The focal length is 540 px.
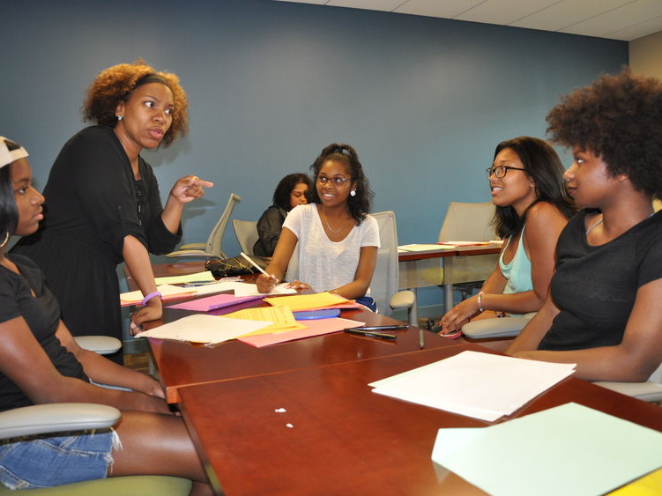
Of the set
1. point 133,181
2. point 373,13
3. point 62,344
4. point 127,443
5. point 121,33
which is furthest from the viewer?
point 373,13

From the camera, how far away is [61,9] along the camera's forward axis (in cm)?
449

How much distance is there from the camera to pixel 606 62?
7.02 m

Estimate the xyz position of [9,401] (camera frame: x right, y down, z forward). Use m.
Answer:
(-0.71, 0.34, 1.19)

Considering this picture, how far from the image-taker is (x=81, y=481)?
3.55 feet

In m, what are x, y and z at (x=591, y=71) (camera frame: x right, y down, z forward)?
(3.29, -2.23, 6.94)

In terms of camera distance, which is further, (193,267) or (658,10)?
(658,10)

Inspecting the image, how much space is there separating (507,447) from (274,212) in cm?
377

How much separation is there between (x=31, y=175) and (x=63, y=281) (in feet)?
1.83

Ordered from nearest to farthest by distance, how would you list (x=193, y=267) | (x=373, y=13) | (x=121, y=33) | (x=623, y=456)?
(x=623, y=456) < (x=193, y=267) < (x=121, y=33) < (x=373, y=13)

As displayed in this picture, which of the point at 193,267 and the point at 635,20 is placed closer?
the point at 193,267

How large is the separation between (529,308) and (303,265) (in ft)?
3.94

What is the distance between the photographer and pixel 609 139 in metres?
1.37

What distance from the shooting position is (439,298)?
6075 mm

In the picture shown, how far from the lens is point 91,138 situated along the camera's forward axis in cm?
180

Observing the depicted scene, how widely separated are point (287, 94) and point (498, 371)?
4.75m

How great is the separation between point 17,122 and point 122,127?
3.15m

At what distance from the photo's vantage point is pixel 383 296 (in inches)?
122

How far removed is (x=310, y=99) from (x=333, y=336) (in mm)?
4440

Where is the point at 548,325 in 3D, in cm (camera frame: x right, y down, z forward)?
(64, 23, 161)

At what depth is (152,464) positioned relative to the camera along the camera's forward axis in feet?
3.72

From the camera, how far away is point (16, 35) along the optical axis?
4.39 m

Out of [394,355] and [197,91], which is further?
[197,91]
